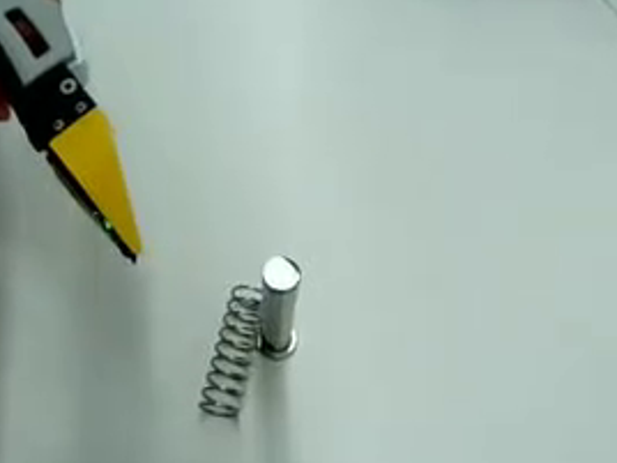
> Locate the loose spring and estimate the distance from the camera (millimetres).
[233, 353], 183 millimeters
